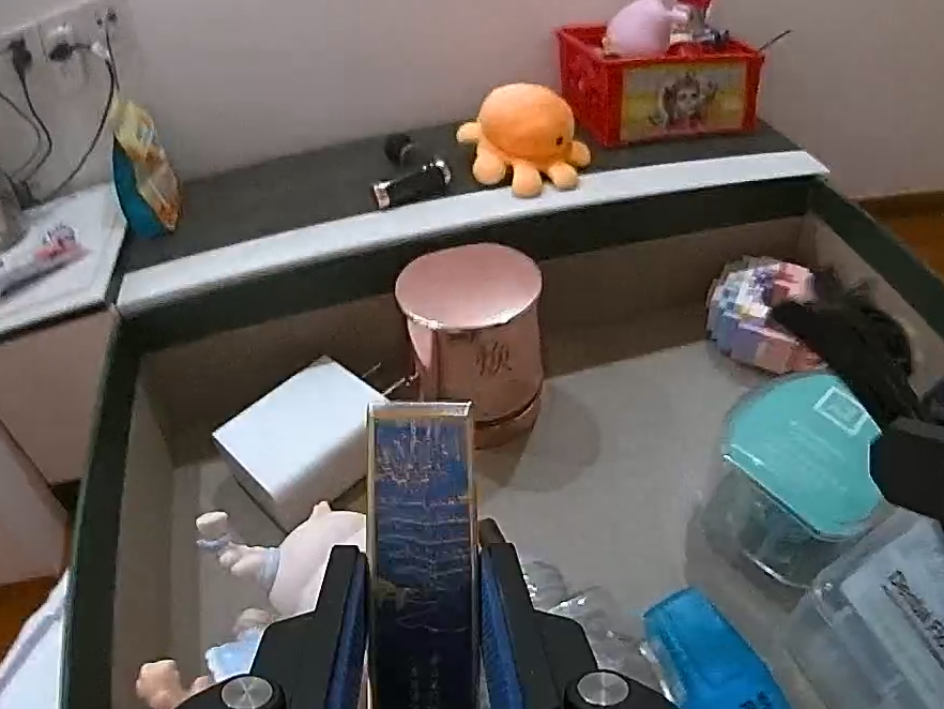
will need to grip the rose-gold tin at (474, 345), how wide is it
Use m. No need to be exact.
approximately 0.04 meters
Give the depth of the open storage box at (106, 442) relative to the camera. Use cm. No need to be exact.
approximately 18 centimeters
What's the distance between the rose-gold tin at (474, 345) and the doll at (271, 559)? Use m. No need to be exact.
approximately 0.08 meters
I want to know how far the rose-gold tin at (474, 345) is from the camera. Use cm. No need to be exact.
approximately 19 centimeters
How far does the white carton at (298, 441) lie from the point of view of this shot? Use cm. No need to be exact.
approximately 20 centimeters
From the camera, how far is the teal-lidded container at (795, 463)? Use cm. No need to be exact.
approximately 16 centimeters
